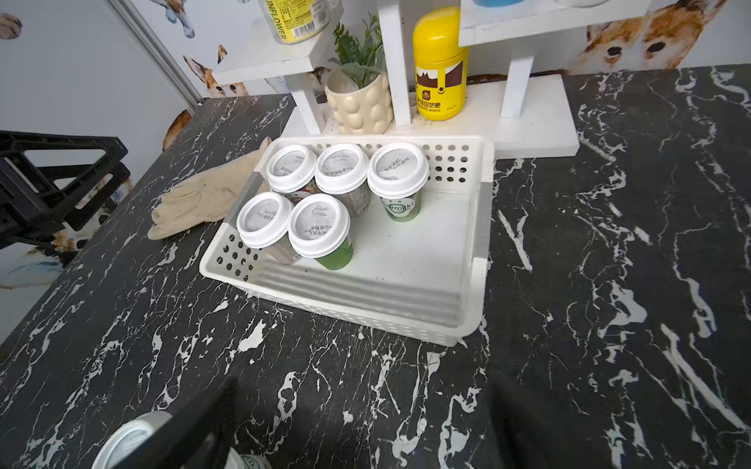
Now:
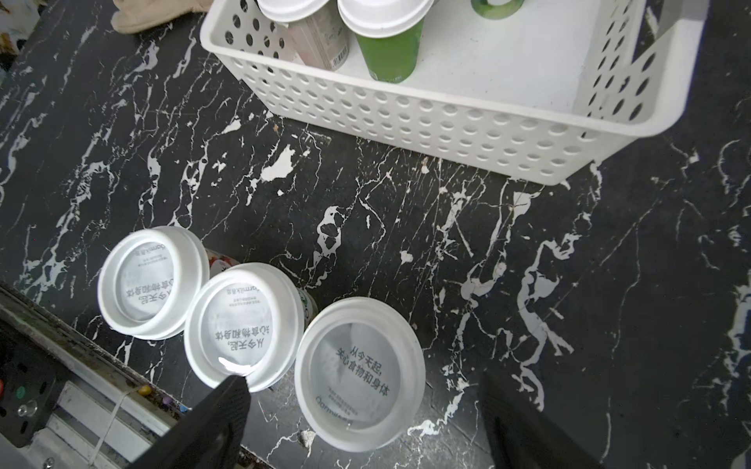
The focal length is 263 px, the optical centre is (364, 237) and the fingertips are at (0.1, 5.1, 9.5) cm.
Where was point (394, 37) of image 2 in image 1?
[326, 255]
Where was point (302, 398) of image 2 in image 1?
out of view
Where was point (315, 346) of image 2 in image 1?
out of view
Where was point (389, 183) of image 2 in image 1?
[334, 349]
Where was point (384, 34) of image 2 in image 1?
[319, 256]
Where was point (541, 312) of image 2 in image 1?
[458, 467]
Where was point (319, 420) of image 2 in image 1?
out of view
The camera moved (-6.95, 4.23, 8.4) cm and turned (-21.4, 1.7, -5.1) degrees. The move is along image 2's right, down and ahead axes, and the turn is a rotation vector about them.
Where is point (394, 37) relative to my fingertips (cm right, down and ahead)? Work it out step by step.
Same point in image 1: (326, 255)
Lens distortion: small, but non-square pixels can throw off triangulation
Depth by eye ≈ 19.2 cm
Right of the camera ≈ 2.2 cm
Down from the camera ≈ -13.6 cm
Offset = (right, down, depth) − fingertips = (2.2, -13.6, 19.2) − (0.1, 5.1, 9.5) = (2.1, -18.7, 9.7) cm
Would the fingertips close on that exact spot? no
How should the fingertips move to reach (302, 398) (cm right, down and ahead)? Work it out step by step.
Same point in image 1: out of view, so can't triangulate
Depth by eye ≈ 13.4 cm
Right of the camera ≈ -3.1 cm
Down from the camera ≈ 7.6 cm
Offset = (right, down, depth) − fingertips = (-3.1, 7.6, 13.4) − (0.1, 5.1, 9.5) = (-3.2, 2.5, 3.9) cm
Would the fingertips close on that exact spot? no
